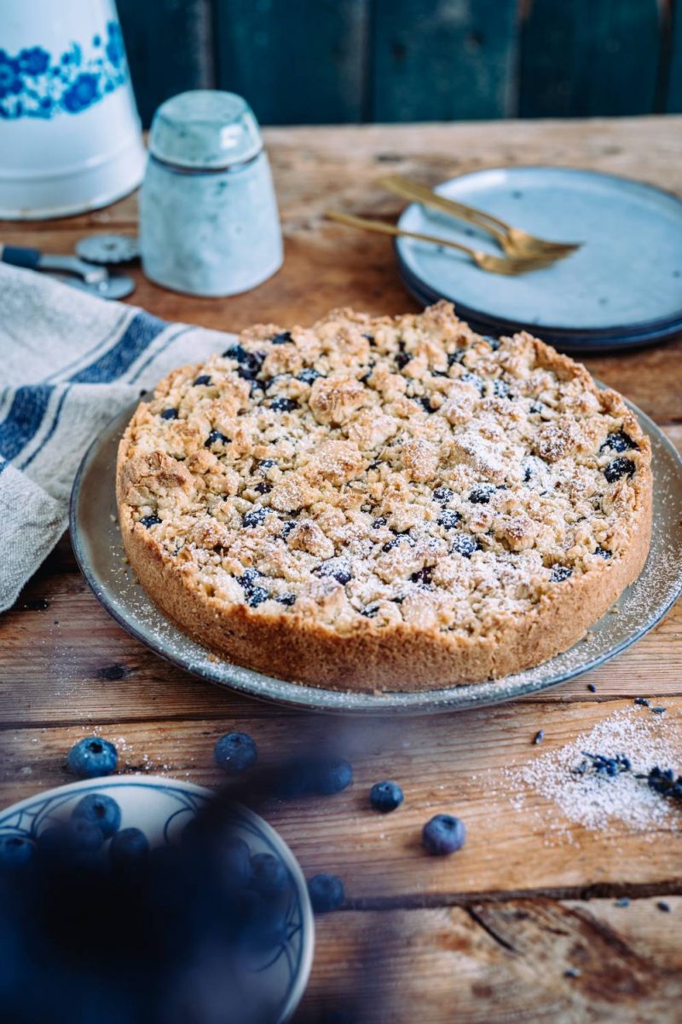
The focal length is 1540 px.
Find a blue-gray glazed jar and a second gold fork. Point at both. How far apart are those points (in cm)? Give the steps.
Blue-gray glazed jar: at (209, 198), depth ≈ 93.1 cm
Second gold fork: at (472, 253), depth ≈ 98.2 cm
Offset in the image plane ≈ 16.5 cm
Depth offset = 98.2 - 93.1 = 5.1 cm
Total distance = √(offset in the image plane² + depth offset²) = √(16.5² + 5.1²) = 17.3 cm
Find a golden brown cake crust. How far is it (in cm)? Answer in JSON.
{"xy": [383, 500], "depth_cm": 75.0}
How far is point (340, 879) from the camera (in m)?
0.664
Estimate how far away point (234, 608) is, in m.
0.693
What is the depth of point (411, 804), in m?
0.689
